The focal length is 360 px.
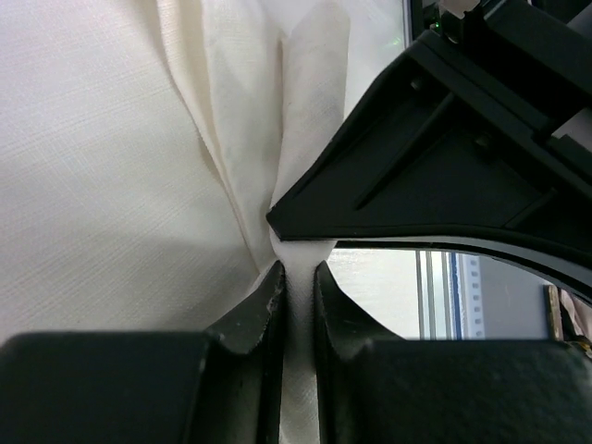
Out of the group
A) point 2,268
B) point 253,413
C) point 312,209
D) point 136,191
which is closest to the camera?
point 253,413

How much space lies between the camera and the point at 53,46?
4.03 inches

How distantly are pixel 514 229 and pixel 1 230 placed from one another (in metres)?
0.13

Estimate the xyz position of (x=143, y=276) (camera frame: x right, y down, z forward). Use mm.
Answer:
(-50, 17, 114)

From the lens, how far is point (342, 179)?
131 mm

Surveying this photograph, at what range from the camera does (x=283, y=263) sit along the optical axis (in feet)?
0.47

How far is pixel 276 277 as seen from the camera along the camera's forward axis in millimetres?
125

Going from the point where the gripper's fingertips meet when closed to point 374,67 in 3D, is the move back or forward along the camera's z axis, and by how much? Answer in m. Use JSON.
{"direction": "forward", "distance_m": 0.101}

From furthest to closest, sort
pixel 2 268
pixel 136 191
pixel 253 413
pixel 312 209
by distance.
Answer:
pixel 312 209, pixel 136 191, pixel 2 268, pixel 253 413

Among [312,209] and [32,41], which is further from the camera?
[312,209]

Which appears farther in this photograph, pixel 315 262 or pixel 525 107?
pixel 315 262

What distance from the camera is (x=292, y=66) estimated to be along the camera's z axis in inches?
6.55

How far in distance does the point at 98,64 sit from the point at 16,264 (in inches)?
2.51

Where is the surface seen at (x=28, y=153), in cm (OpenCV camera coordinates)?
(-7.2, -1.9, 9.5)

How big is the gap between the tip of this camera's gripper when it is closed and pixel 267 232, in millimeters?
20

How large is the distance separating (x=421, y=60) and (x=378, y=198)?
0.147ft

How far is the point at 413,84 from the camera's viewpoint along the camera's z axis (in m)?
0.12

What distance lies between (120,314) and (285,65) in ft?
0.43

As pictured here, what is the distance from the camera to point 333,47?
0.17 meters

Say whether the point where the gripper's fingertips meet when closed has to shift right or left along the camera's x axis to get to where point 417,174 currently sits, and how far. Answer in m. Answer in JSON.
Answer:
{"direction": "right", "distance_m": 0.040}

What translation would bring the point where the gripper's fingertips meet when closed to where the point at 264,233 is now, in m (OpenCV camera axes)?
(-0.014, -0.014, 0.003)

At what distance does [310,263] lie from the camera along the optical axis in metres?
0.14

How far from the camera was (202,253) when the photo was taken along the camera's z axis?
0.430ft

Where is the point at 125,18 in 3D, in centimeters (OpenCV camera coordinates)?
(-5.8, -6.8, 11.9)

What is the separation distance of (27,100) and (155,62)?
0.04 m

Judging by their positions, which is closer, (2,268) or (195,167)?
(2,268)
